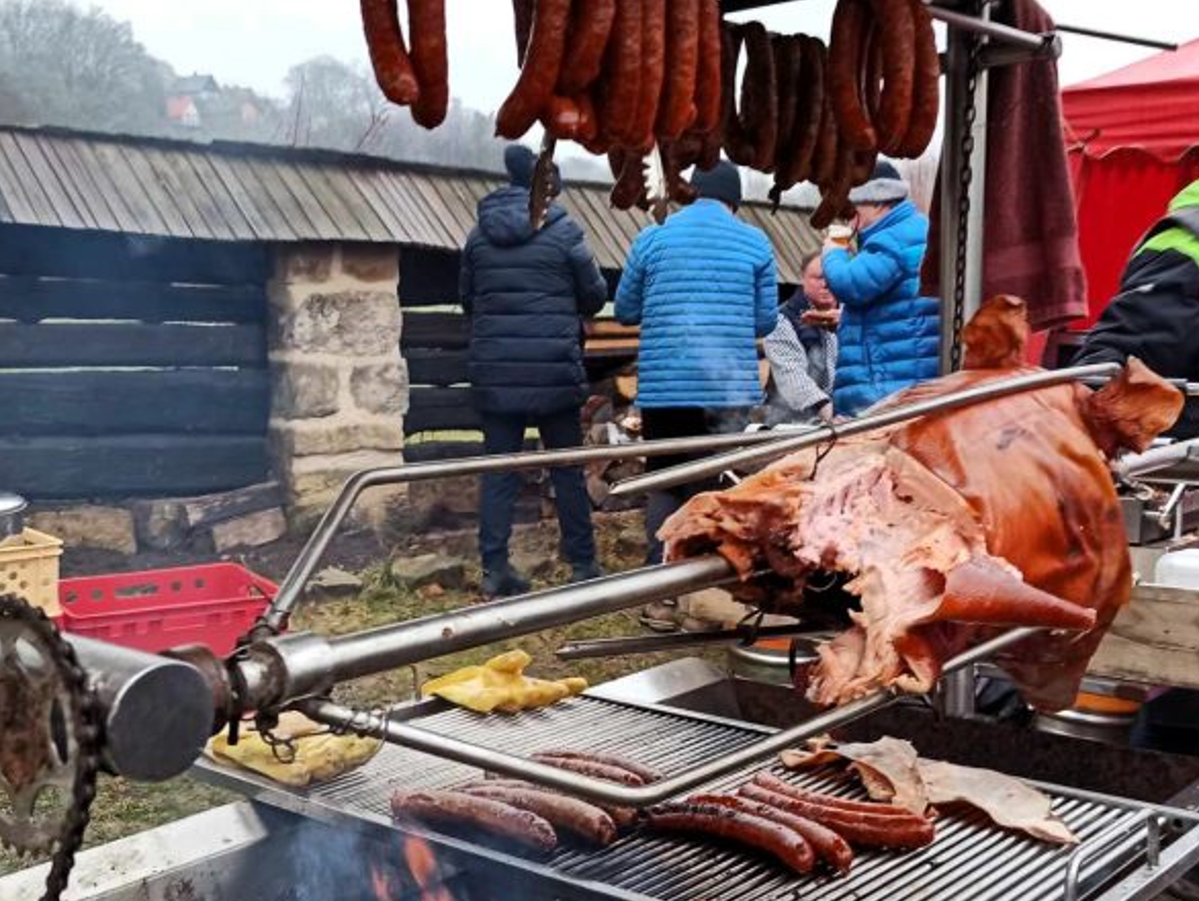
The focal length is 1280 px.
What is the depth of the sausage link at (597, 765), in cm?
269.1
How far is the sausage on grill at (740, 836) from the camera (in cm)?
253.9
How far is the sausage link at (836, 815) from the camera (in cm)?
256.2
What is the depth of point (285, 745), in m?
2.887
